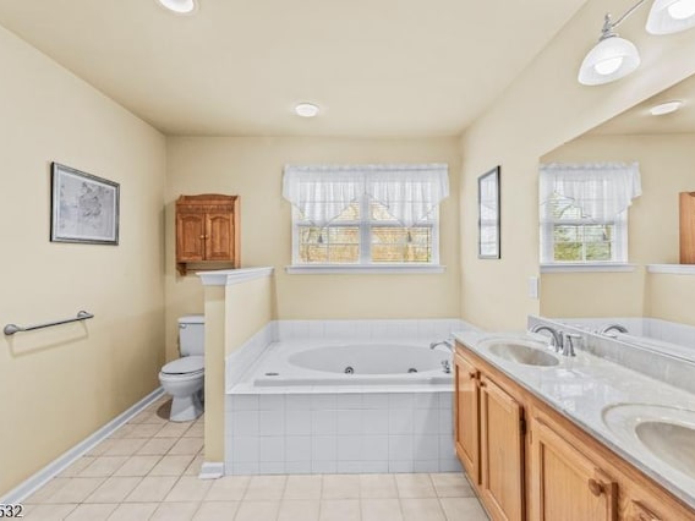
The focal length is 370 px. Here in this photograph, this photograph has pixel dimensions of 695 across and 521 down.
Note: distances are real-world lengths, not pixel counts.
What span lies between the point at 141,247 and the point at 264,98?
5.46 ft

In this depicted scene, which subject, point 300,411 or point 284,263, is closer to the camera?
point 300,411

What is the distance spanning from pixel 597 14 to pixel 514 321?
5.56ft

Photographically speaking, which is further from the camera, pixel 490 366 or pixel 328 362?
pixel 328 362

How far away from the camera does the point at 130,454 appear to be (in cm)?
243

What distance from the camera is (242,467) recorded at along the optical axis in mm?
2200

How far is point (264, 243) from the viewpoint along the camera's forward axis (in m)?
3.52

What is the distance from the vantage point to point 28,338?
6.74 ft

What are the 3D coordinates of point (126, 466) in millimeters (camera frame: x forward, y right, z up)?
(2288, -1367, -1277)

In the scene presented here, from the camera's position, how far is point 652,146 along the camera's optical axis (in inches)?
56.4

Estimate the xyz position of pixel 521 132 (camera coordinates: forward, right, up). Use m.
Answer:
(2.35, 1.12, 0.82)

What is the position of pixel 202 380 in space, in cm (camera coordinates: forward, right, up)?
(287, -113, -94)

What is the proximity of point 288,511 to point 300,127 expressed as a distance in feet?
9.30

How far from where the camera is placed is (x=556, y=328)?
6.39 ft

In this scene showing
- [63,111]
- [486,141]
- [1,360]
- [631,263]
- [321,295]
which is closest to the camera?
[631,263]

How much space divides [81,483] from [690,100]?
3.38 metres

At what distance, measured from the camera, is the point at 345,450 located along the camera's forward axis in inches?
86.9

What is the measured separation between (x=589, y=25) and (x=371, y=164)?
78.9 inches

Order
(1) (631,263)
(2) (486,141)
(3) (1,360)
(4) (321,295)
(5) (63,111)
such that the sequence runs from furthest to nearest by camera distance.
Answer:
(4) (321,295)
(2) (486,141)
(5) (63,111)
(3) (1,360)
(1) (631,263)

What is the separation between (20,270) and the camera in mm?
2014

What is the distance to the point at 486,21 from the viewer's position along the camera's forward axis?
1848 millimetres

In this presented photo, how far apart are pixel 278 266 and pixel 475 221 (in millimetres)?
1837

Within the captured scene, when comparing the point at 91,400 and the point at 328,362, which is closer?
the point at 91,400
